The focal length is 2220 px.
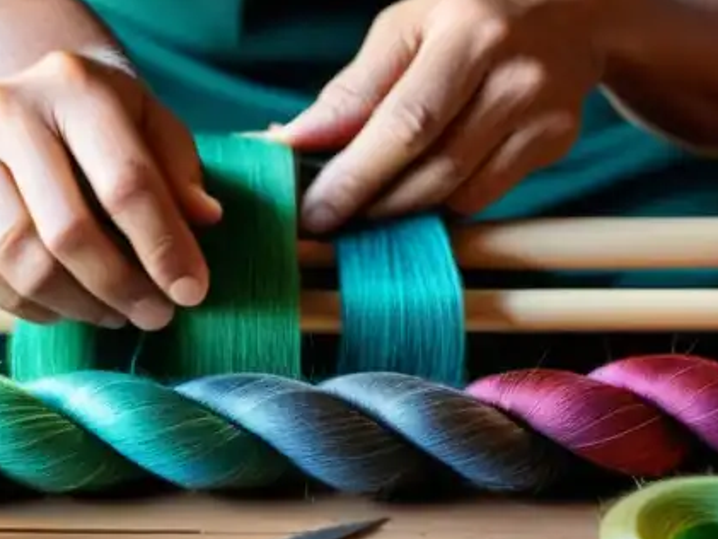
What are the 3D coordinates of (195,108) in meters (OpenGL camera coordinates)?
(-0.11, 0.11, -1.47)

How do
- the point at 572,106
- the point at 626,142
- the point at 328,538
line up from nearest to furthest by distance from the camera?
the point at 328,538 < the point at 572,106 < the point at 626,142

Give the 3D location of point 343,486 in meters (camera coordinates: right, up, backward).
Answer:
(-0.01, -0.10, -1.06)

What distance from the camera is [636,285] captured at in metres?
1.28

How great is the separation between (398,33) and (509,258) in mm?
135

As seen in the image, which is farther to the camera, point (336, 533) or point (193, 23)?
point (193, 23)

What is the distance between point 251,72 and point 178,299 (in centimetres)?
47

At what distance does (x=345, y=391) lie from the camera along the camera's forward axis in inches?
41.0

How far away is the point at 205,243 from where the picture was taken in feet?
3.51

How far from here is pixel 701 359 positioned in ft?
3.52

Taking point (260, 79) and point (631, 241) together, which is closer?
point (631, 241)

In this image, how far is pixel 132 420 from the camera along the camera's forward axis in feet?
3.34

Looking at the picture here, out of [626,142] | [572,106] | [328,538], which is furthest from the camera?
[626,142]

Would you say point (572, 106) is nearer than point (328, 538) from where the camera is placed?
No

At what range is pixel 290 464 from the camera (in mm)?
1056

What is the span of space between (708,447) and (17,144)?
1.16 ft

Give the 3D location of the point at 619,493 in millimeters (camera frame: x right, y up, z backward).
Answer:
(127, -109, -1084)

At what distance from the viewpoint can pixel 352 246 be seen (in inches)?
43.6

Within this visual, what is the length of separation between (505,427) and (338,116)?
7.8 inches

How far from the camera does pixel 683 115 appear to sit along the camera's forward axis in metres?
1.37

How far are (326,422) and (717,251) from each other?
24 cm

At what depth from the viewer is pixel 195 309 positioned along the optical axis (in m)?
1.07

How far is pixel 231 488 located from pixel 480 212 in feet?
0.82
